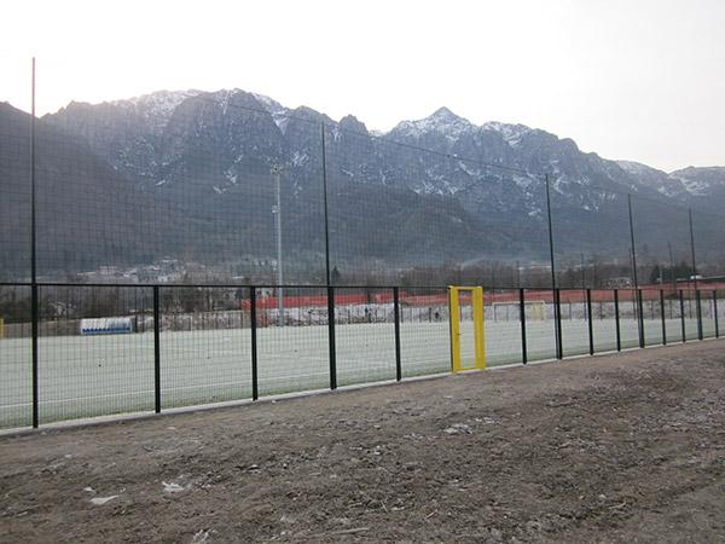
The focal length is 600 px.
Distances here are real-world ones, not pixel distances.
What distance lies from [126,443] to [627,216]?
2601cm

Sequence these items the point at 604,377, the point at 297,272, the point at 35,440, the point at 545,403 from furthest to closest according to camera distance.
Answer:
the point at 297,272
the point at 604,377
the point at 545,403
the point at 35,440

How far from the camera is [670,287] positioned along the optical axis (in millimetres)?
33875

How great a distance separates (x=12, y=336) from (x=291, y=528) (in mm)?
6834

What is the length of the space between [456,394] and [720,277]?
1290 inches

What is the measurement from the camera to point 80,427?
289 inches

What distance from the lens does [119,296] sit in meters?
9.26

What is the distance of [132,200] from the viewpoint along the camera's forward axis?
468 inches

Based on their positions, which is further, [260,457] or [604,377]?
[604,377]

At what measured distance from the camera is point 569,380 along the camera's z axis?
32.2 feet

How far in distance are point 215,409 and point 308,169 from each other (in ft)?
25.7

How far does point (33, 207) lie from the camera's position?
1016 centimetres

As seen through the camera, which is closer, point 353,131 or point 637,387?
point 637,387

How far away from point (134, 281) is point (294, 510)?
7.97 metres

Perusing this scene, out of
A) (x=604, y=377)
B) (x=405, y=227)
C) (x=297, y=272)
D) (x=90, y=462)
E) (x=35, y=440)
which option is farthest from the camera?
(x=405, y=227)

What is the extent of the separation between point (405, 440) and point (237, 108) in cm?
1033

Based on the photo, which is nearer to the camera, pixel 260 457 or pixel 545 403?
pixel 260 457

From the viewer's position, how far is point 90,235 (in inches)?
435

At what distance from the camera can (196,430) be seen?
671 centimetres

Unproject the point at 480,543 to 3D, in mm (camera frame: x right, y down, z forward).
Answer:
(781, 1797, 3982)

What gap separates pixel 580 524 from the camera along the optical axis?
14.3 feet

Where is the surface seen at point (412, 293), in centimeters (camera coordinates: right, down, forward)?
(119, 50, 1427)

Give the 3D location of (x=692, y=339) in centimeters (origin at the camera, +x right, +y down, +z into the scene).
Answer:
(1137, 231, 2067)
